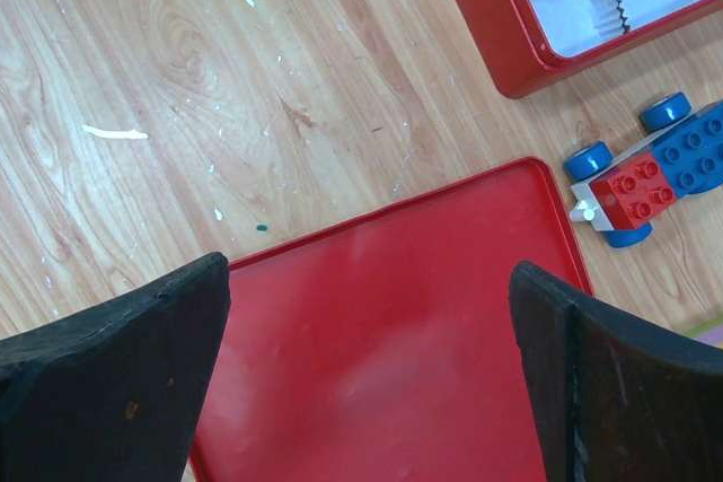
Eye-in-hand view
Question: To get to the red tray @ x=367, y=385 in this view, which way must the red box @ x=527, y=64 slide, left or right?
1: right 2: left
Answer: 2

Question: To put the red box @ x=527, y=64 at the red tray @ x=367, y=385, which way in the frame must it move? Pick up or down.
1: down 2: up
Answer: 1

